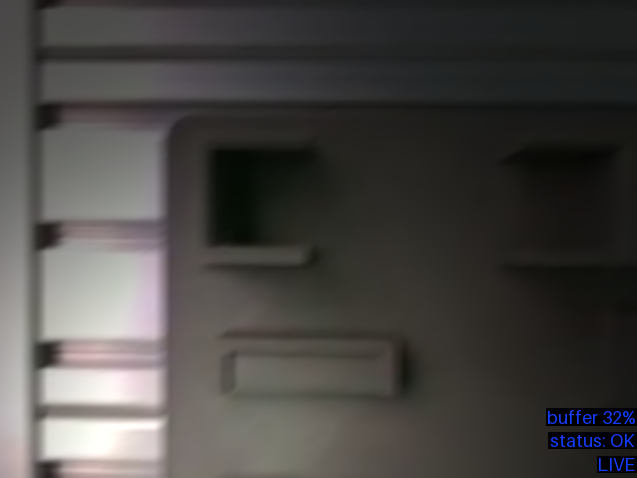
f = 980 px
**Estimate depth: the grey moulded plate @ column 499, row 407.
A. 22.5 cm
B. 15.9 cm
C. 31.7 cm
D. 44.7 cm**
C. 31.7 cm

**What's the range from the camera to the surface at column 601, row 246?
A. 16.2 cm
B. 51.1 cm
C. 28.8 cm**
C. 28.8 cm

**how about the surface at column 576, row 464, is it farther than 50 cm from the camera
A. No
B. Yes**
A. No

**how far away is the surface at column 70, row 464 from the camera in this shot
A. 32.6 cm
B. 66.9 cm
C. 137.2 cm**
A. 32.6 cm

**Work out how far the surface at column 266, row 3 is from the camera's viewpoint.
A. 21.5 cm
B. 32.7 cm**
B. 32.7 cm

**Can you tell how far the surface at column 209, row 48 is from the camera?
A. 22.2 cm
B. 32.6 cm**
B. 32.6 cm

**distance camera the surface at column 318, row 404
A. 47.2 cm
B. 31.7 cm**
B. 31.7 cm

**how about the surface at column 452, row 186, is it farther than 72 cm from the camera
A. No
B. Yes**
A. No

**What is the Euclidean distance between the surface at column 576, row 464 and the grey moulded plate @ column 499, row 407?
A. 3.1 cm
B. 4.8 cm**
A. 3.1 cm

